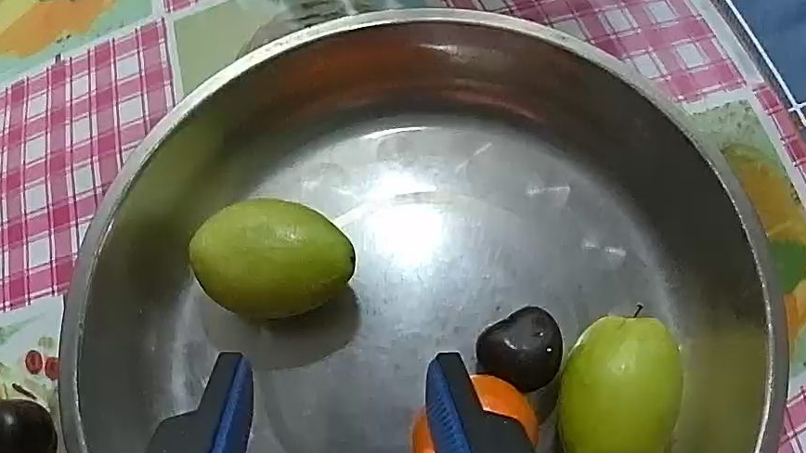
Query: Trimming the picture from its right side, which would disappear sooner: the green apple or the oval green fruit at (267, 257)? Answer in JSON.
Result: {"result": "the green apple"}
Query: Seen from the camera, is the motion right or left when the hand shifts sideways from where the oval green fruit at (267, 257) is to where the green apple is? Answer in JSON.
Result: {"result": "right"}
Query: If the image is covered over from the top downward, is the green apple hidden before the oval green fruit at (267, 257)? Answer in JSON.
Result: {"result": "no"}
